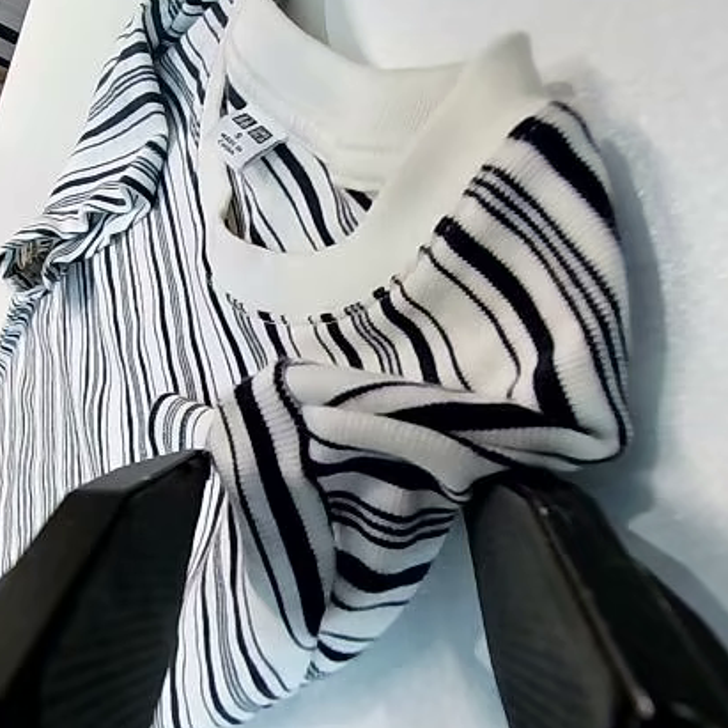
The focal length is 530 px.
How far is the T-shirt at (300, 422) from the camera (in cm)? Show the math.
Real span ≈ 15.7 cm
Edge pixels: (247, 717), (364, 67)
Span in pixels = √((364 − 247)² + (717 − 67)²) = 660 px
Distance from the camera = focal length × real span / span in pixels = 530 × 15.7 / 660 = 12.6 cm
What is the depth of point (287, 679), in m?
0.112
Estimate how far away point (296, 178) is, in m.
0.142
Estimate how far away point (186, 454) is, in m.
0.089
